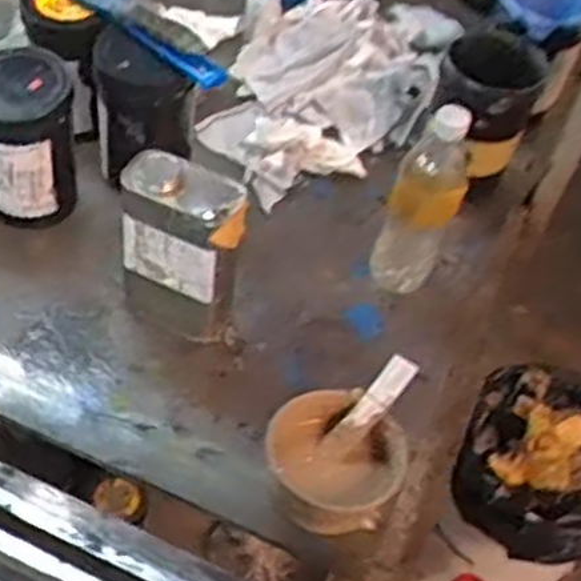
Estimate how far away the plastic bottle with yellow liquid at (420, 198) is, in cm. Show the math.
Edge pixels: (458, 104), (394, 293)
True span ~ 19.3 cm
Span in pixels = sqrt((458 - 394)**2 + (293 - 104)**2) = 200 px
Focal length ~ 890 px
Distance = focal length * true span / span in pixels = 890 * 19.3 / 200 = 85.9 cm
